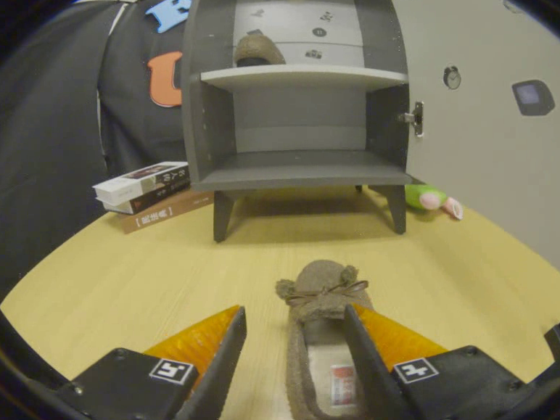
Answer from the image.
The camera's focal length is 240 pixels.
depth reading for the table at x=138, y=286: 292mm.
camera range to the shelf at x=313, y=77: 360mm.
nearest pick (pixel x=213, y=303, pixel x=211, y=69): Pixel x=213, y=303.
depth reading for pixel x=188, y=333: 101mm.
depth at pixel x=196, y=114: 338mm.
